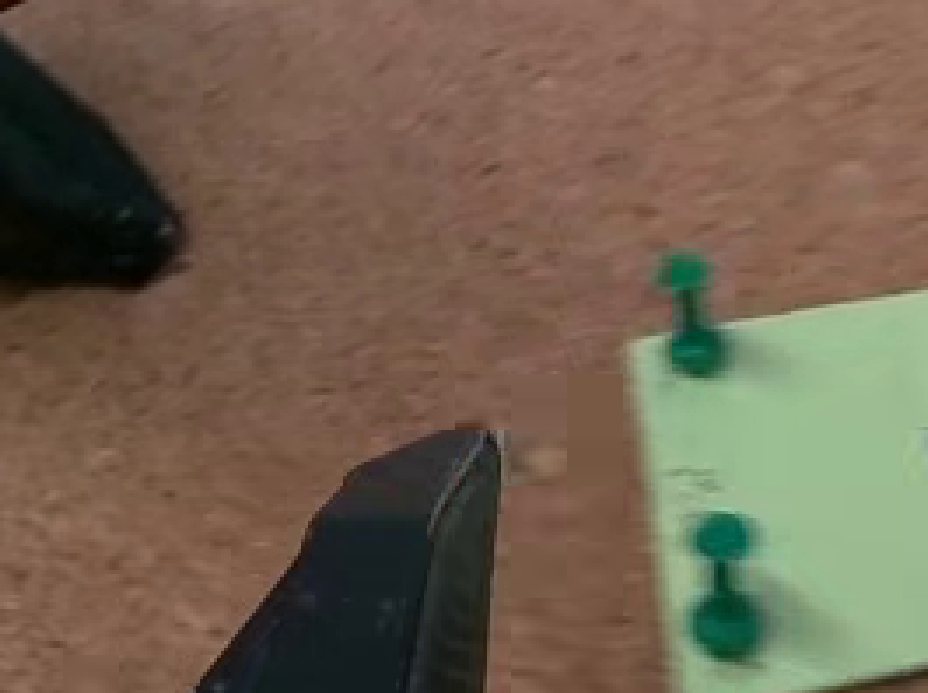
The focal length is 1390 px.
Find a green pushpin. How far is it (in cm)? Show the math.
Position in the image: (730, 624)
Edge pixels: (726, 512), (726, 659)
Apparent span = 659 - 512 = 147 px
Physical span: about 1.4 cm
Distance = focal length * physical span / apparent span = 1390 * 1.4 / 147 = 13.2 cm
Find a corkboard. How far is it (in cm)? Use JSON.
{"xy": [852, 1], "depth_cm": 21.5}
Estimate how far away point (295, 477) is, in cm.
16.0
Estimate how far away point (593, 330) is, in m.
0.171
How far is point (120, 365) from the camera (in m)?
0.178
